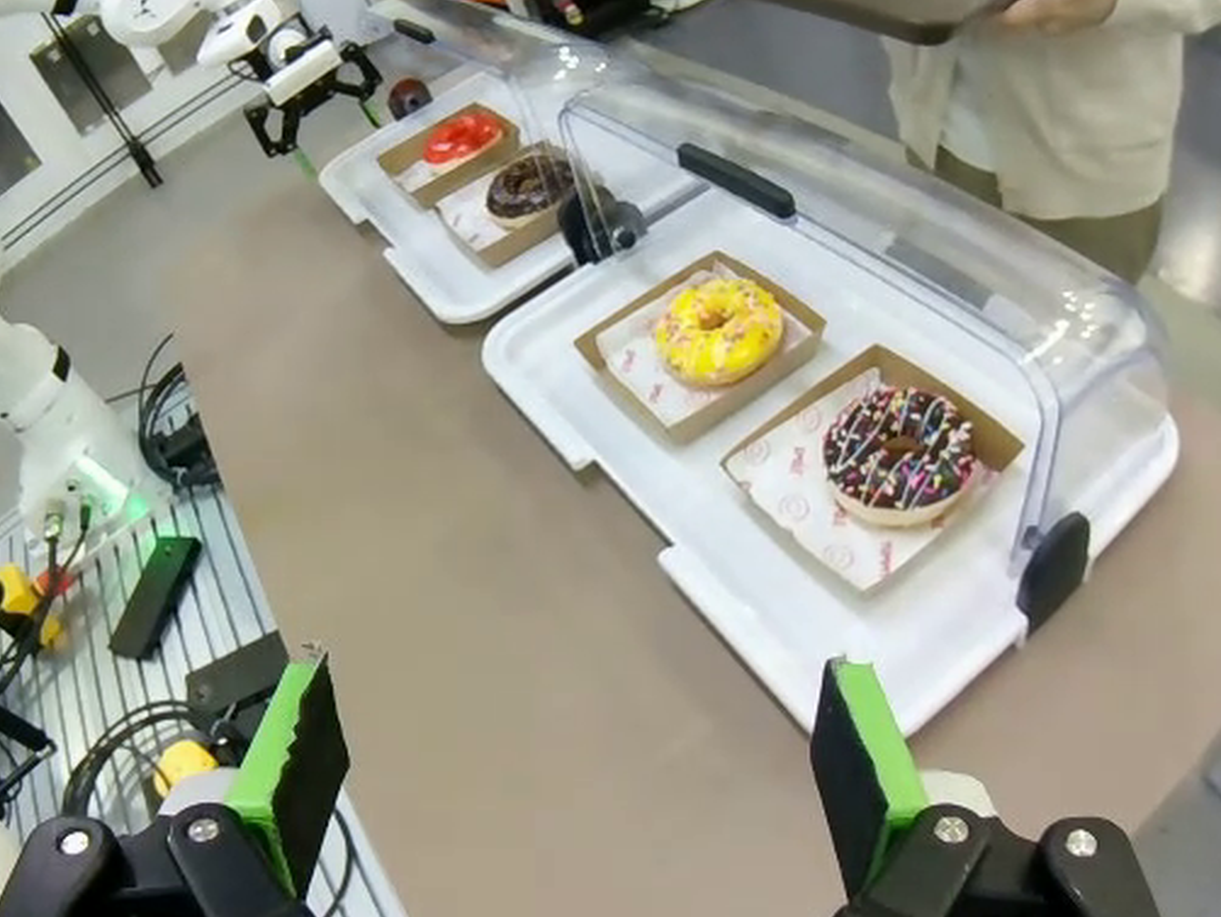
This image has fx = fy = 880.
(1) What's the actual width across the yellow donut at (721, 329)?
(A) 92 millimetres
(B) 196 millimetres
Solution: (A)
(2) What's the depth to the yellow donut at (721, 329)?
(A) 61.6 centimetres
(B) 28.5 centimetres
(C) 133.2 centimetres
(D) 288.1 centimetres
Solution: (A)
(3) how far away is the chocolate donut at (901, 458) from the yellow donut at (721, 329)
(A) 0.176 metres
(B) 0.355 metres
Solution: (A)
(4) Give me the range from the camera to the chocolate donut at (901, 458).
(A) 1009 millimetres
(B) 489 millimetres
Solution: (B)
